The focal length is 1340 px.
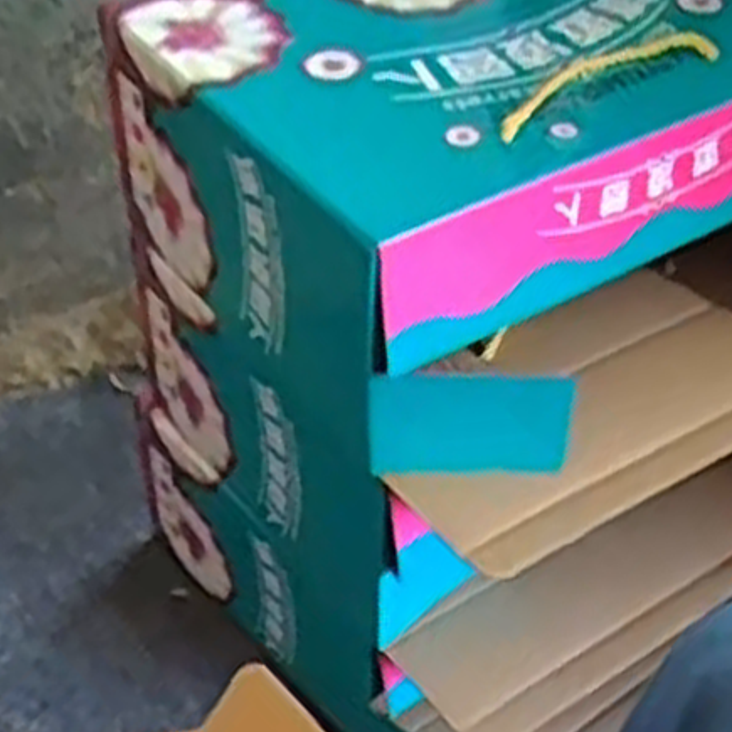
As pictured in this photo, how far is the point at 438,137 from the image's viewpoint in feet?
2.07

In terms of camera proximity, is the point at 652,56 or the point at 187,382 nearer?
the point at 652,56

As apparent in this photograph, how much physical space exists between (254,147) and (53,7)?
1.379ft

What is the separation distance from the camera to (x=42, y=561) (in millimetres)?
966

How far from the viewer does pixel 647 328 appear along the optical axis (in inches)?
30.21

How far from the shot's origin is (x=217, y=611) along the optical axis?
948 millimetres

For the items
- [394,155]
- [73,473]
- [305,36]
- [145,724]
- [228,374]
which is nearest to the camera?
[394,155]

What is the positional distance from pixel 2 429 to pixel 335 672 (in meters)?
0.38

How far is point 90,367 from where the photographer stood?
3.676 feet

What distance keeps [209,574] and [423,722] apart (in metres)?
0.23

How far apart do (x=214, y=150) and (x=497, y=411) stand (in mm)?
190

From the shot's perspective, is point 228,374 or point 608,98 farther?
point 228,374

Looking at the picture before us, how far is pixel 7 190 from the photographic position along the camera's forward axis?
1052 mm

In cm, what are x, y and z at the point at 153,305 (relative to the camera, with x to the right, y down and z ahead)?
(-12.8, -3.6, 81.7)

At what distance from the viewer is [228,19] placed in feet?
2.28

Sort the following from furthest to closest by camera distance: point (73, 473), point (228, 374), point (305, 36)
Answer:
point (73, 473)
point (228, 374)
point (305, 36)

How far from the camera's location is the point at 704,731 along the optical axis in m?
0.37

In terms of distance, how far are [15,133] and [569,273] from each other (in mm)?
530

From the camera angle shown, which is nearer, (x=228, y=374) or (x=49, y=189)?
(x=228, y=374)

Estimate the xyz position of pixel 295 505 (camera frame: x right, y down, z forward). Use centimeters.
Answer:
(-4.1, 8.0, 76.4)

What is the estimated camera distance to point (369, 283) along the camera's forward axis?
58.2 cm

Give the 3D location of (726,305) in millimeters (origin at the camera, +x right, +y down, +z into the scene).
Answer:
(205, -34, 761)

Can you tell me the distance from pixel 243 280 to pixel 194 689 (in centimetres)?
34.7
